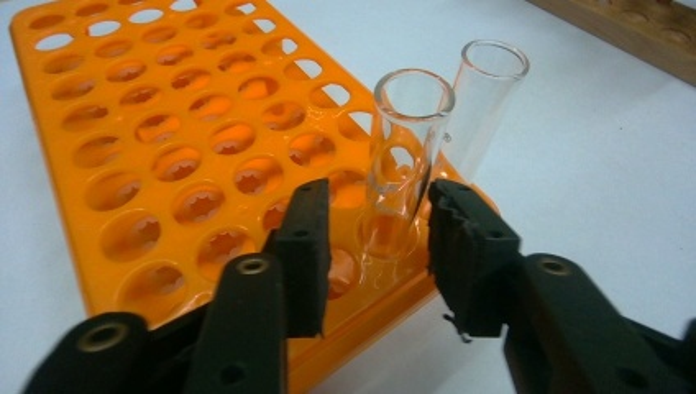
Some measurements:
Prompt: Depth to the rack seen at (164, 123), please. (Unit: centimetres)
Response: Around 14.6 centimetres.

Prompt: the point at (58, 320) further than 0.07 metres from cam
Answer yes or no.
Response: Yes.

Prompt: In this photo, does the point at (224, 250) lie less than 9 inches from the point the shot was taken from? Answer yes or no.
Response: Yes.

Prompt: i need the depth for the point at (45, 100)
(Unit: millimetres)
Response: It's about 151 millimetres away.

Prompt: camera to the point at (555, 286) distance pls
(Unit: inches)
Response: That's 2.4 inches.

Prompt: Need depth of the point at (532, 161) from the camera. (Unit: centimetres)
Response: It's about 19.8 centimetres away.

